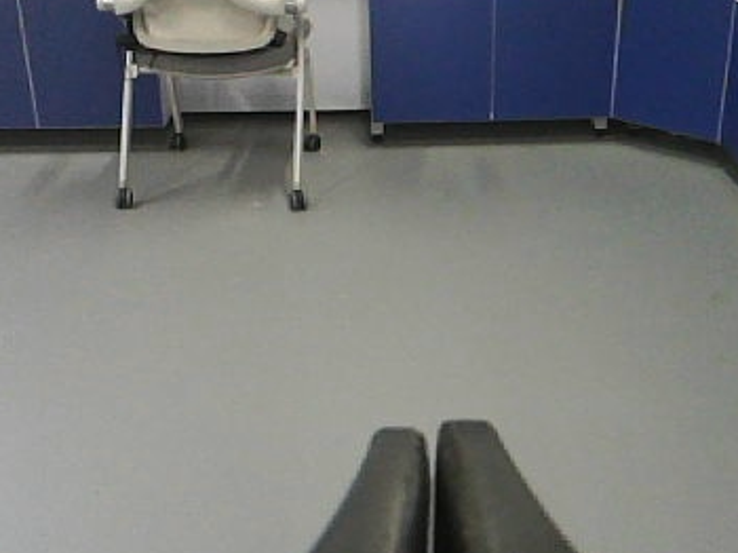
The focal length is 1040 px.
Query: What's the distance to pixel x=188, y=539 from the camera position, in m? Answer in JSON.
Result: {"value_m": 1.63}
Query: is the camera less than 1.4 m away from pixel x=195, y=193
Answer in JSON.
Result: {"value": false}
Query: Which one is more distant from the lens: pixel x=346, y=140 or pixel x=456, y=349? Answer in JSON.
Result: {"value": "pixel x=346, y=140"}
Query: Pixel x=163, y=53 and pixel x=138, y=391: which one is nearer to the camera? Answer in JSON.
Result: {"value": "pixel x=138, y=391"}
